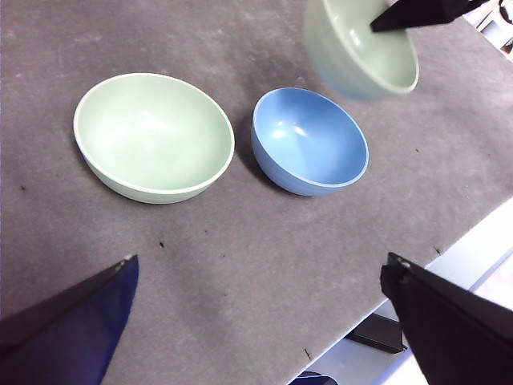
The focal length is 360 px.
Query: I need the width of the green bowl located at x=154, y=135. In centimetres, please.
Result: Just about 13.8 cm.
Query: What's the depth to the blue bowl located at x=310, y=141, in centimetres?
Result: 45.2 cm.
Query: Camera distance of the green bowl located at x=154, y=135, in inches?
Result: The depth is 14.8 in.
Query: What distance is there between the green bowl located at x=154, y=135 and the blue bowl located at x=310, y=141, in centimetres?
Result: The distance is about 18.8 cm.
